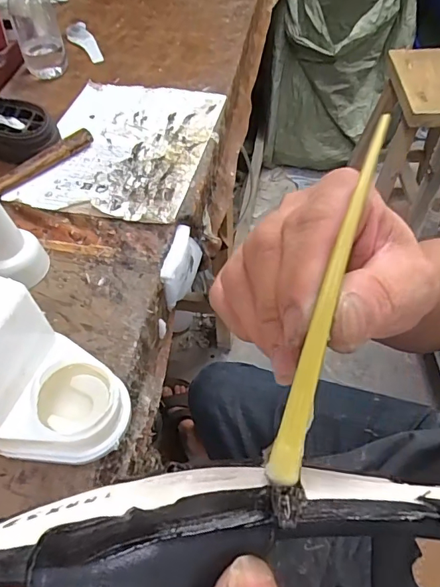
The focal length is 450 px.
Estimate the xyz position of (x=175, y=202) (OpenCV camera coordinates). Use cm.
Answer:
(-5.5, -11.3, 55.5)

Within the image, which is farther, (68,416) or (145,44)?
(145,44)

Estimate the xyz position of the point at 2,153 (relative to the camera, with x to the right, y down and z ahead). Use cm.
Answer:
(-30.3, -19.6, 61.3)

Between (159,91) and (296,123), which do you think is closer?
(159,91)

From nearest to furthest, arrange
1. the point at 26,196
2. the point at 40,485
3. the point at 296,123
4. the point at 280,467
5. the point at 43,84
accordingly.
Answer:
the point at 280,467
the point at 40,485
the point at 26,196
the point at 43,84
the point at 296,123

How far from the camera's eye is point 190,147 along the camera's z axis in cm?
62.4

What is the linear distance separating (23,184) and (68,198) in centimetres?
6.6

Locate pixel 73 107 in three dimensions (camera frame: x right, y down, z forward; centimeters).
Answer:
(-23.2, -29.3, 69.7)

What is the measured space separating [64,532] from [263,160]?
154.9cm

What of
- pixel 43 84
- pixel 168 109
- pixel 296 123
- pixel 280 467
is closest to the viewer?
pixel 280 467

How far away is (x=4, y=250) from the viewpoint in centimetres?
47.0

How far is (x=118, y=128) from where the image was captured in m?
0.661

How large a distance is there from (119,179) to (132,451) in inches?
13.30

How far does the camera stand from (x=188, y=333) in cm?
123.0

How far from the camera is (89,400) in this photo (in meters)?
0.393

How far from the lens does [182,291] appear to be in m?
0.563

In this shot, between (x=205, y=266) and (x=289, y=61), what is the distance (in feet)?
3.228

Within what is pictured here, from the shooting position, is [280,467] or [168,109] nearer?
[280,467]

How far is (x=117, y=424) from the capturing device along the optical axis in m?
0.384

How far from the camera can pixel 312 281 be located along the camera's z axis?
140 millimetres

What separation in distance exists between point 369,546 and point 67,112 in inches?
27.21

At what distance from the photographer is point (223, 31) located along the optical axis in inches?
32.46

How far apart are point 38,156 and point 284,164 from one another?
3.696 ft
